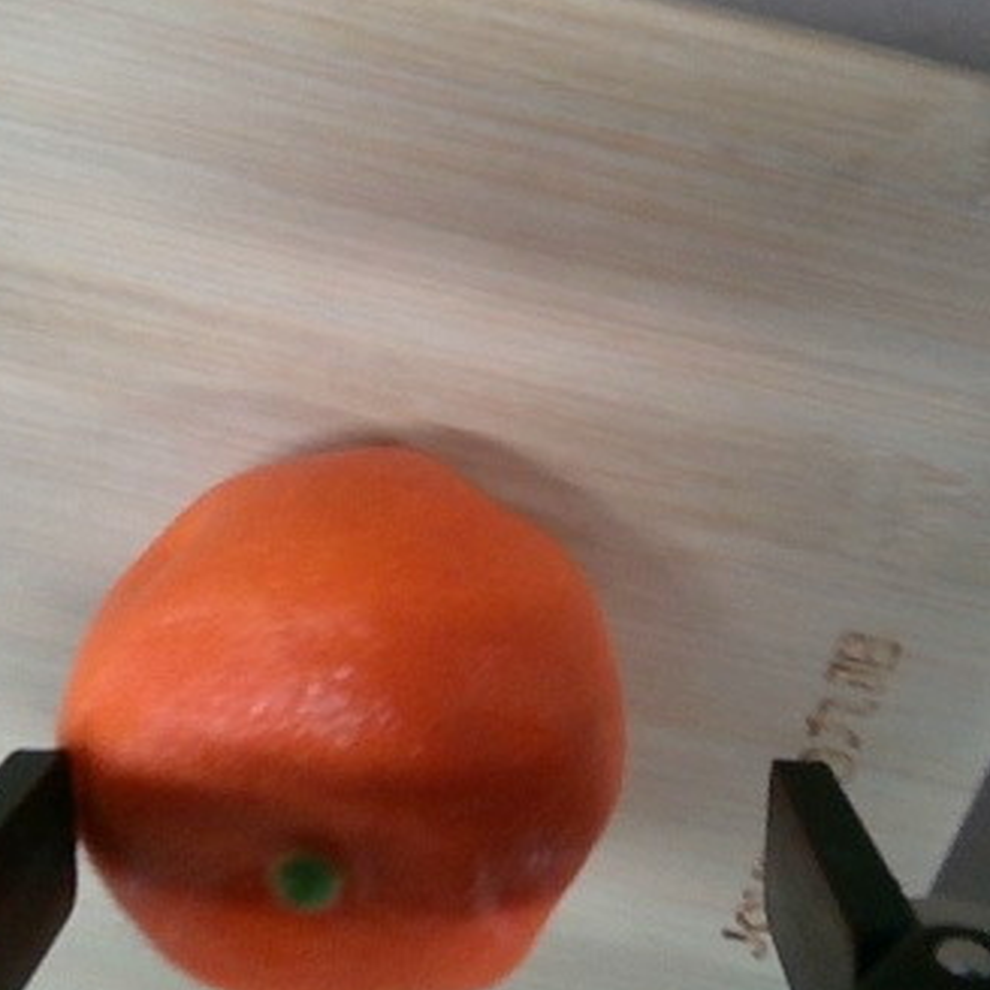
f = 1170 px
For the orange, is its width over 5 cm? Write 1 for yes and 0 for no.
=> 1
